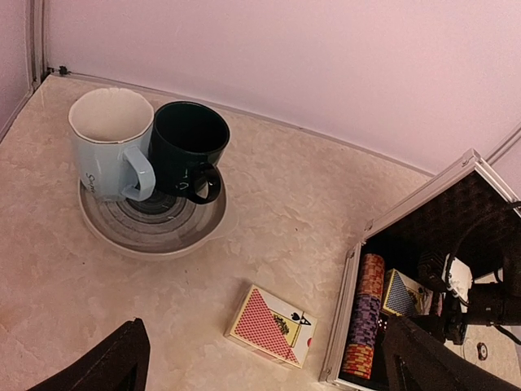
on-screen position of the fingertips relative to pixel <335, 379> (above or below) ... Above.
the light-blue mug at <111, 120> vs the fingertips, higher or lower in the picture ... Higher.
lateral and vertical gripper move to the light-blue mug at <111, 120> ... 15.8 centimeters to the left and 4.1 centimeters up.
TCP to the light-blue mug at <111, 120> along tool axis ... 21.3 centimeters.
